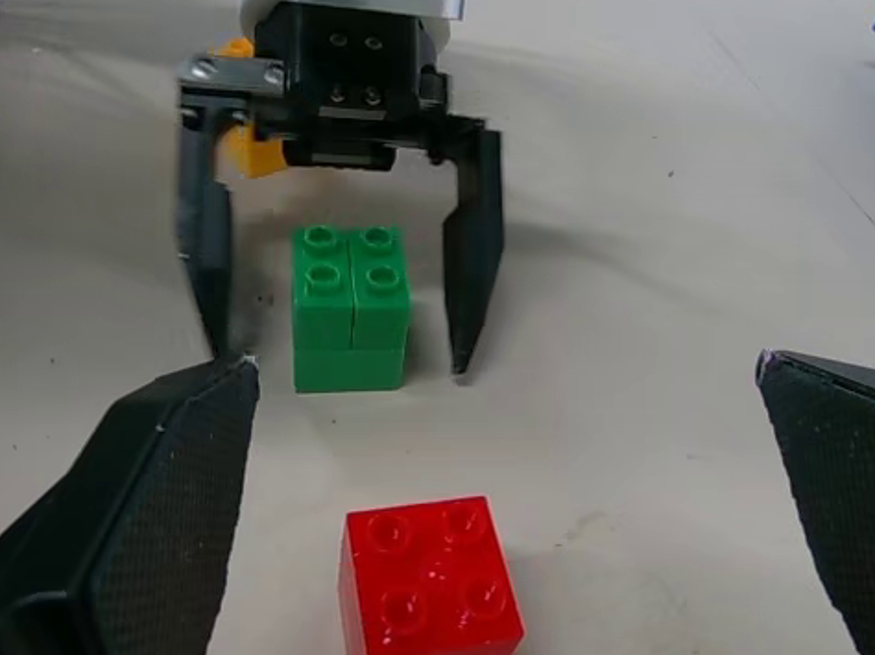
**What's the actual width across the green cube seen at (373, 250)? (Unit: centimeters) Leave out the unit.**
1.5

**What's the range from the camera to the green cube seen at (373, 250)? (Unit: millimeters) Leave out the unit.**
205

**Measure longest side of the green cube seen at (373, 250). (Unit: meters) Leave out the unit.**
0.035

